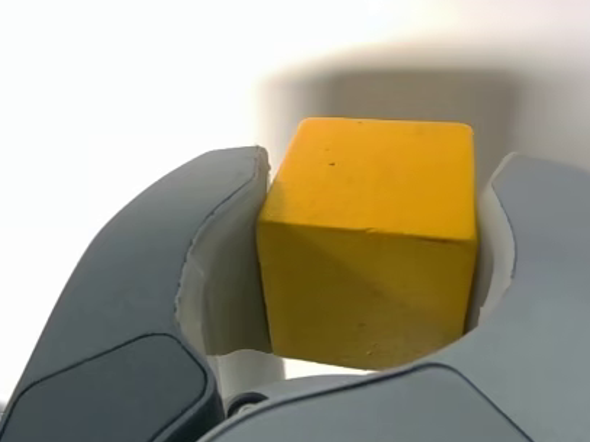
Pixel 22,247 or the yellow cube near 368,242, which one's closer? yellow cube near 368,242
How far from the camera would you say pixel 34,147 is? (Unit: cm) 21.5
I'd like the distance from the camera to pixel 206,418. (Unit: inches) 2.7
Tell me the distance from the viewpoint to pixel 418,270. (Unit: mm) 101
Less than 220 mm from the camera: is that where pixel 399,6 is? yep
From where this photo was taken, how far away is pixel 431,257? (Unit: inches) 3.9
